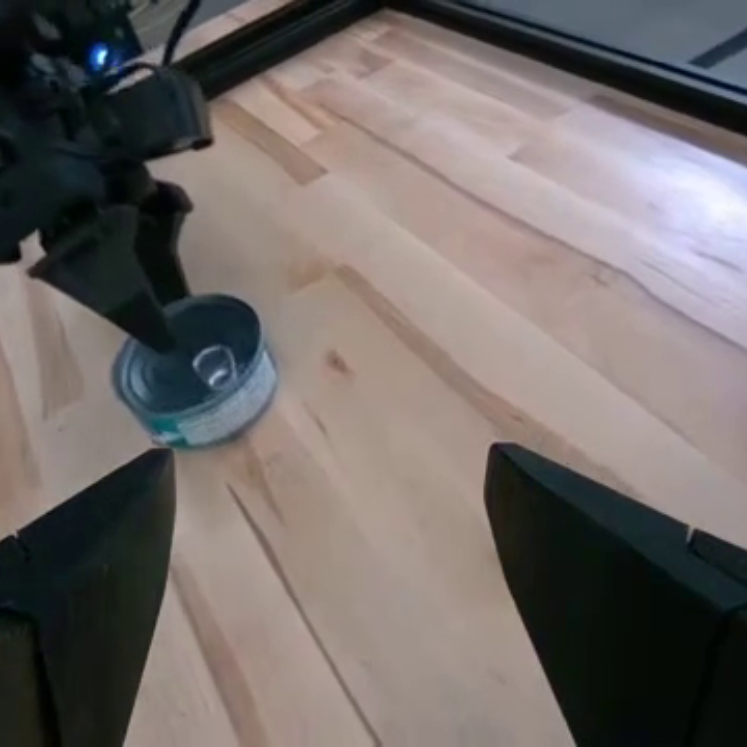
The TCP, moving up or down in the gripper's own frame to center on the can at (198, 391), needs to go 7.8 centimeters down.
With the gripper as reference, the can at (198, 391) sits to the left.
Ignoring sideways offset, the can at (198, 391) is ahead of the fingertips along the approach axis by 22.9 centimeters.
